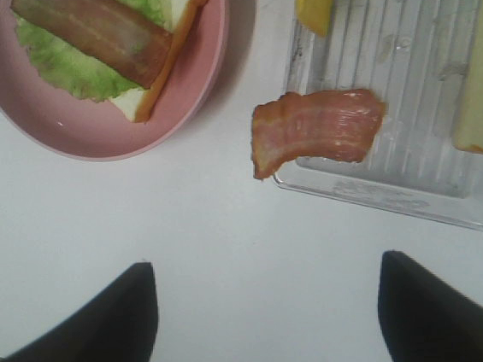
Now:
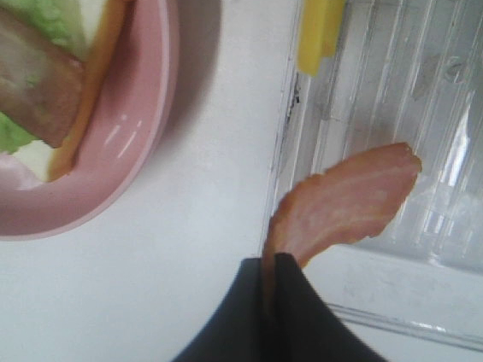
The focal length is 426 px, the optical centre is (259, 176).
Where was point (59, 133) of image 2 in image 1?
[150, 78]
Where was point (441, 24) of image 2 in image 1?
[392, 16]
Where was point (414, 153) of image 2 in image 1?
[380, 100]
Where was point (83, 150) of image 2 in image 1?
[158, 107]
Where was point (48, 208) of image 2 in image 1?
[131, 145]
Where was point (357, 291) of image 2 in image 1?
[347, 212]
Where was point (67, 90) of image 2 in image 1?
[159, 52]
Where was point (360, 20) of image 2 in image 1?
[342, 15]
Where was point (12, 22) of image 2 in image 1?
[130, 13]
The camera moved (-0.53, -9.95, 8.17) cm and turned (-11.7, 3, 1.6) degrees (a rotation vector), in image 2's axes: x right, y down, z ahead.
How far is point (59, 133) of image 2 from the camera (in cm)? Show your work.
In image 1: (150, 78)
Lens distortion: small
With the camera's turn undone = (150, 78) rotated by (11.7, -3, -1.6) degrees = (113, -18)
Shift in y = -18 - 133 = -151 px
Pixels from centre = -18 - 176 = -194 px
Depth = (focal length * move down - pixels from centre * move ahead) / shift = (426 * (-9.95) - (-194) * 8.17) / (-151) = (-4238.7 - (-1584.98)) / (-151) = -2653.72 / (-151) = 17.6 cm
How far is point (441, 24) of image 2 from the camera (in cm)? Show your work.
In image 1: (392, 16)
Lens distortion: small
With the camera's turn undone = (392, 16) rotated by (11.7, -3, -1.6) degrees = (374, -93)
Shift in y = -93 - 24 = -117 px
Pixels from centre = -93 - 176 = -269 px
Depth = (focal length * move down - pixels from centre * move ahead) / shift = (426 * (-9.95) - (-269) * 8.17) / (-117) = (-4238.7 - (-2197.73)) / (-117) = -2040.97 / (-117) = 17.4 cm
